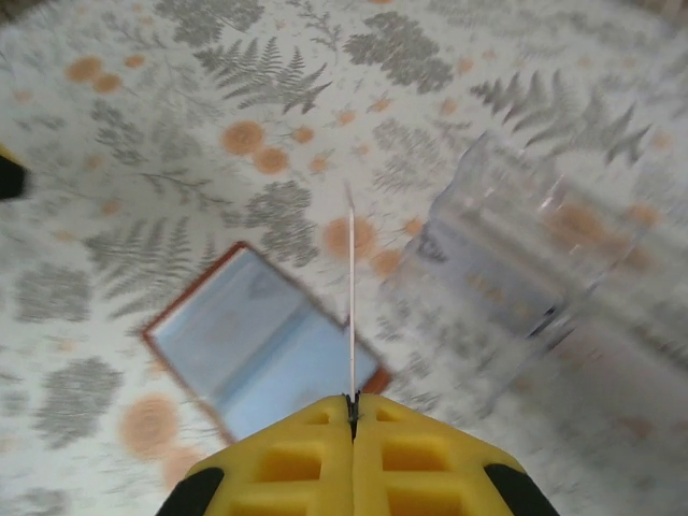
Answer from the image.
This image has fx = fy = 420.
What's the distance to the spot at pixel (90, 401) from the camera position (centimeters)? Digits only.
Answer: 29
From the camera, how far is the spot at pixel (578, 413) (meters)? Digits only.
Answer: 0.26
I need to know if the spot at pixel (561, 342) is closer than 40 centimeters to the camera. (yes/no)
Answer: Yes.
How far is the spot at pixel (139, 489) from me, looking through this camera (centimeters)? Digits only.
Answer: 26
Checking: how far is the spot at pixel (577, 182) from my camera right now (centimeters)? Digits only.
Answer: 34
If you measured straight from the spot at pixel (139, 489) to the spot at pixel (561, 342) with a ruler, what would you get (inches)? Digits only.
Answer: 12
